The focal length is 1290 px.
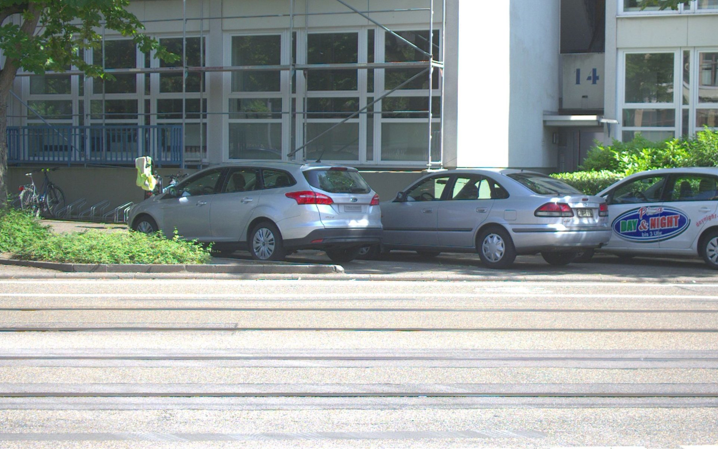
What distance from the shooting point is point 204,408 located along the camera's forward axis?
25.8 ft

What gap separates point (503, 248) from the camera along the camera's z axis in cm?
1817

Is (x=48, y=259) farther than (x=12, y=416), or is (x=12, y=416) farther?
(x=48, y=259)

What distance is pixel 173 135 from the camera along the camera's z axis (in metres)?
27.3

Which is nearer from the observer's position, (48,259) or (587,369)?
(587,369)

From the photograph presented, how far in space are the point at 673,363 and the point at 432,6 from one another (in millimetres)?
17462

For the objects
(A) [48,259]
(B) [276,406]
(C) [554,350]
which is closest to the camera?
(B) [276,406]

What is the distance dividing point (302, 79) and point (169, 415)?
19317 mm

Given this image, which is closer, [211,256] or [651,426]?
[651,426]

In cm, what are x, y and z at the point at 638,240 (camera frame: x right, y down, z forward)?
(417, 24, 1921)

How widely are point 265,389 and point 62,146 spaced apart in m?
20.9

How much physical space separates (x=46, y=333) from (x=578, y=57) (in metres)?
24.2

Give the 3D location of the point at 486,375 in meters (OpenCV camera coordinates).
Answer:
(0.90, 1.06, 9.06)

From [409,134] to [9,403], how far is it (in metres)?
19.6

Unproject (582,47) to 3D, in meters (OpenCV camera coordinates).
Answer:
(6.46, -5.10, 37.23)

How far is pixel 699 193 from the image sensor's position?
61.7ft

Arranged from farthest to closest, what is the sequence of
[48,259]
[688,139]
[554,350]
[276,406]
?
[688,139]
[48,259]
[554,350]
[276,406]

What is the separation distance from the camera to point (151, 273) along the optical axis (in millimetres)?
16620

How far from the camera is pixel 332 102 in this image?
32941 mm

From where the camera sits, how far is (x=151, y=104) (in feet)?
113

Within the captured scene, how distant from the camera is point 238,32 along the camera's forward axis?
28306 mm

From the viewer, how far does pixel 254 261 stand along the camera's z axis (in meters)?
17.8

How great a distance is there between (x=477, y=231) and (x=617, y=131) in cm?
1442
